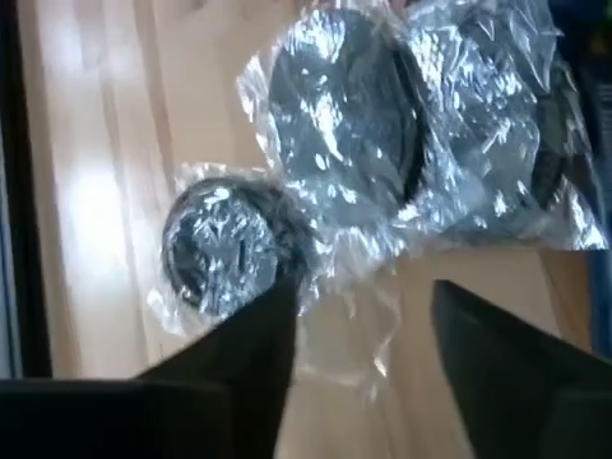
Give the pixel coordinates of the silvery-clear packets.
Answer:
(392, 140)

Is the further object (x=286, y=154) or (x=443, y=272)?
(x=286, y=154)

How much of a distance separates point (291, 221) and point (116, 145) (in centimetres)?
15.4

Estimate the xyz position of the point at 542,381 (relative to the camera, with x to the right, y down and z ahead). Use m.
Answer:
(0.035, 0.022, 0.058)

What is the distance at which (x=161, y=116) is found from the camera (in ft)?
0.859

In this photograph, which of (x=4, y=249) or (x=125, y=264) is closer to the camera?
(x=125, y=264)

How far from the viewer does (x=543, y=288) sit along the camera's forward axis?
0.503 feet

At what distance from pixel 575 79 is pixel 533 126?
0.074 feet

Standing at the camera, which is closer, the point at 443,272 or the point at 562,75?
the point at 562,75

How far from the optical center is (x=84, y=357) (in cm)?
28.7

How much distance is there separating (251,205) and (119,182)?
12.3 cm

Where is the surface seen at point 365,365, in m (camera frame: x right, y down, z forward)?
(0.027, 0.062, 0.187)

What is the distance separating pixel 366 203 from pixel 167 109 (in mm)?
152

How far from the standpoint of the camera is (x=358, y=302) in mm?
190

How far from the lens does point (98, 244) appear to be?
28.5 cm

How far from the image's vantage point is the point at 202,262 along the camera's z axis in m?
0.221

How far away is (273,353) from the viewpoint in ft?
0.259

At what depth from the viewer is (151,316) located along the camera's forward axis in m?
0.257
